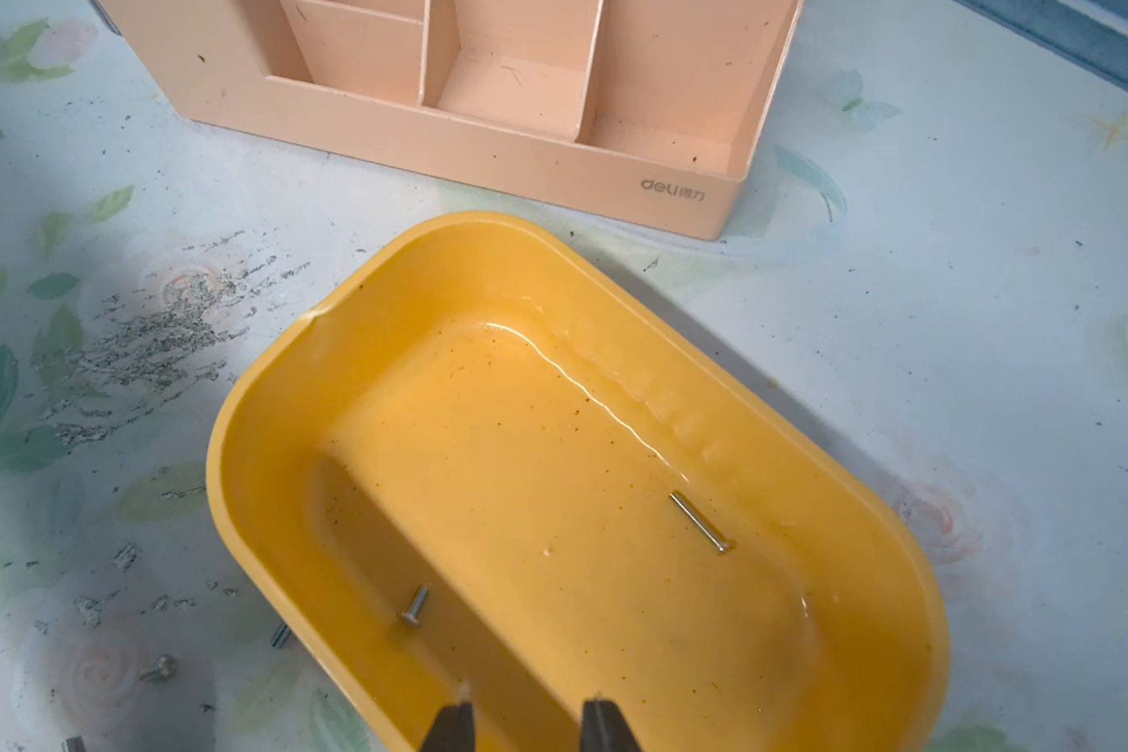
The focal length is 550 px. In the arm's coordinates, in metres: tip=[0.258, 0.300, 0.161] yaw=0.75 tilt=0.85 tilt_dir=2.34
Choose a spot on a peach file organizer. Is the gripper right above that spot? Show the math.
Peach file organizer: pixel (485, 132)
Where the gripper would land: (522, 683)
Gap right in the picture ≈ -0.019 m
Gap up in the picture ≈ 0.238 m
Picture right, in the arm's axes = (cos(yaw), sin(yaw)) = (cos(0.75), sin(0.75)) = (0.732, 0.682)
Picture up, in the arm's axes = (-sin(yaw), cos(yaw)) = (-0.682, 0.732)
Move = gap right × picture right + gap up × picture up = -0.019 × (0.732, 0.682) + 0.238 × (-0.682, 0.732) = (-0.176, 0.161) m
Goal = tip + move = (0.258, 0.300) + (-0.176, 0.161) = (0.082, 0.461) m
Length of the move = √((-0.176)² + 0.161²) = 0.239 m
Lined up (within 0.02 m)? 0.239 ≥ 0.02, so no
